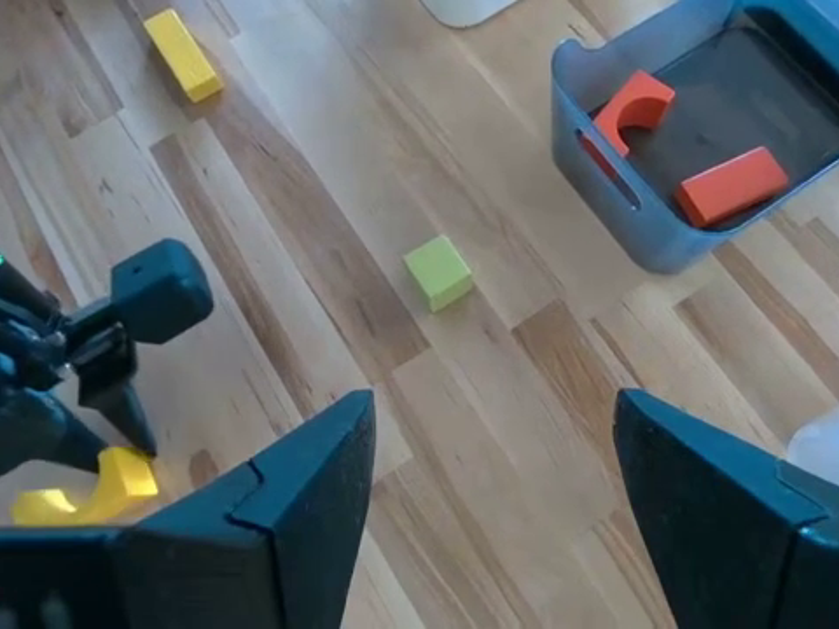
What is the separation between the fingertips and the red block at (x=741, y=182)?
30.7 centimetres
